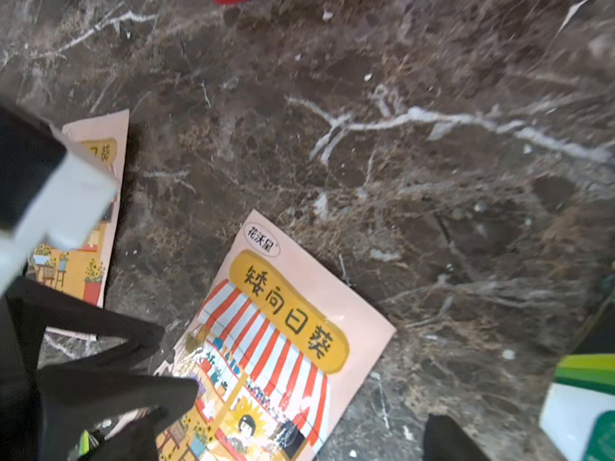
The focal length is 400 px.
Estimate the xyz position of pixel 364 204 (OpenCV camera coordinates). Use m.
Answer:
(0.031, -0.014, 0.222)

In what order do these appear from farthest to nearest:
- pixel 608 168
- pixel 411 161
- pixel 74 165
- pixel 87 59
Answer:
pixel 87 59
pixel 411 161
pixel 608 168
pixel 74 165

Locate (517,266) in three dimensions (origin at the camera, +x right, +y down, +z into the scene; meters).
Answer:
(0.094, 0.015, 0.185)

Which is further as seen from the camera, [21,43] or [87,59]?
[21,43]

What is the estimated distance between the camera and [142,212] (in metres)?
0.298

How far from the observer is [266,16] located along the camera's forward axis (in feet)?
0.925

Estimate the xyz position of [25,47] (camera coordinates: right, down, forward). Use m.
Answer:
(-0.333, -0.201, 0.443)

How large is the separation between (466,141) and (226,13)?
0.686 ft

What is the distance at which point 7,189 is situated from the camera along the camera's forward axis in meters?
0.112

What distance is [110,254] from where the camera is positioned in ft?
0.994

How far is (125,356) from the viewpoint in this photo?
0.212 meters

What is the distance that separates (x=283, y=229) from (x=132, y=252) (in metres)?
0.129

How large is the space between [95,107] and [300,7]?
214 mm

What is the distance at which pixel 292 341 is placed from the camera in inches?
8.78

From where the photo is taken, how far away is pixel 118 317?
20.2cm

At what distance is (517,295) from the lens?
18.3 centimetres

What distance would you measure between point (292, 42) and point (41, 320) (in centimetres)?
21.3

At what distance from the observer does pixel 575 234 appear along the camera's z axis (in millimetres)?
178

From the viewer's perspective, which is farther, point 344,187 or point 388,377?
point 344,187

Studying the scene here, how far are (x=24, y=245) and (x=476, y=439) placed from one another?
18.9 centimetres

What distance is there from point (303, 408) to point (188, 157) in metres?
0.179

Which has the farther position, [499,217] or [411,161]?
[411,161]

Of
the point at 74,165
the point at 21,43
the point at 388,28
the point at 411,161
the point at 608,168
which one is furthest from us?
the point at 21,43
